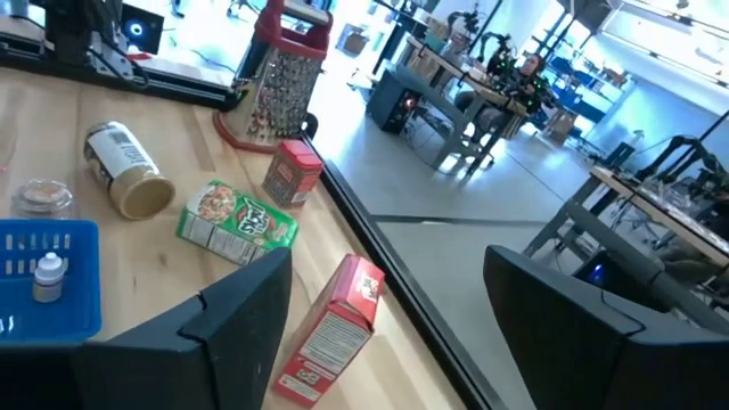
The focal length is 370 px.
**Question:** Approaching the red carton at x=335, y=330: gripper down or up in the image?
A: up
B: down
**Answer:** B

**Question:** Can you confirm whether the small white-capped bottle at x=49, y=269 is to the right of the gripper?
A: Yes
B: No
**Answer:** B

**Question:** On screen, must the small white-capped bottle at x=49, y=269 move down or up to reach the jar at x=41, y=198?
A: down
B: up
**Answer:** B

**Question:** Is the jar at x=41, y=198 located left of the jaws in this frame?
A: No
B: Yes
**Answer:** B

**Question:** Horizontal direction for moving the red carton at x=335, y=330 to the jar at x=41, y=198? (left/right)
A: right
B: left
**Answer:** B

